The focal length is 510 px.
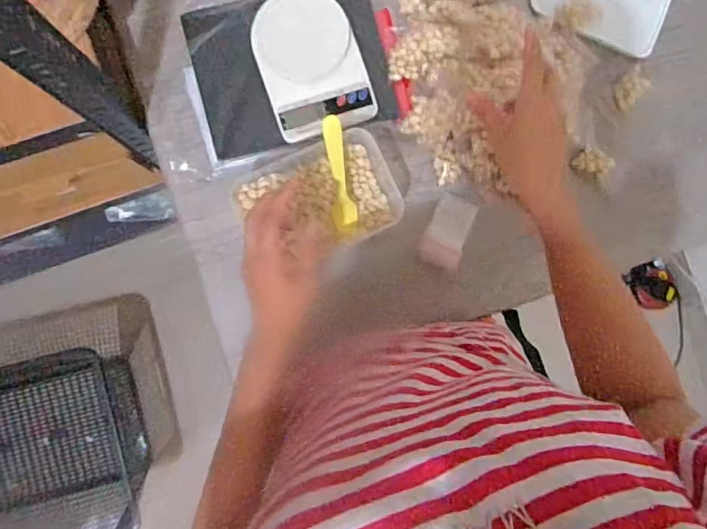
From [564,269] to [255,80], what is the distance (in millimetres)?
466

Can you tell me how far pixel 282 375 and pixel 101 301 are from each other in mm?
1101

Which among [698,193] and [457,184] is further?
[698,193]

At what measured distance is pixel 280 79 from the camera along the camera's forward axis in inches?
25.75

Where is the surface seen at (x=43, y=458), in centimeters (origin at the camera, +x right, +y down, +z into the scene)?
(-81.1, 50.7, 133.6)

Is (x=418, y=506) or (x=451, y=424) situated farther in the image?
(x=451, y=424)

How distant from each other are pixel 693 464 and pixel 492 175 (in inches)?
18.50

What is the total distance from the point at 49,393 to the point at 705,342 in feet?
5.869

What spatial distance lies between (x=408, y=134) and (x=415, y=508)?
519 millimetres

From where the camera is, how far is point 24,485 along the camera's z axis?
1.321m

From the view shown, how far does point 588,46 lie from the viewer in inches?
27.78

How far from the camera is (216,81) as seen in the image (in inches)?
26.47

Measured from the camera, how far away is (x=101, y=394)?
1.386 metres

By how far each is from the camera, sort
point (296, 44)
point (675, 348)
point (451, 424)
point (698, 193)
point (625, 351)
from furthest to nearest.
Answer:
point (675, 348) > point (698, 193) > point (296, 44) > point (625, 351) > point (451, 424)

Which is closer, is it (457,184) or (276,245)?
(276,245)

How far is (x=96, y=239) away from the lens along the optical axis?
1305mm

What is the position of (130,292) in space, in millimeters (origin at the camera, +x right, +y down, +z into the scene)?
(-606, 76, 1389)

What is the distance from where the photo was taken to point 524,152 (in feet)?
2.230

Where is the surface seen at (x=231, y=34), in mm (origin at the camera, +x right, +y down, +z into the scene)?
(-160, -303, 671)

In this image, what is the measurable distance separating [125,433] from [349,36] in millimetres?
1200

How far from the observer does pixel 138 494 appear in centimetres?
134.5

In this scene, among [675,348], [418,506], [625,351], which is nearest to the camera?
[418,506]

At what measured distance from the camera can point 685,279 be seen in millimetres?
1410
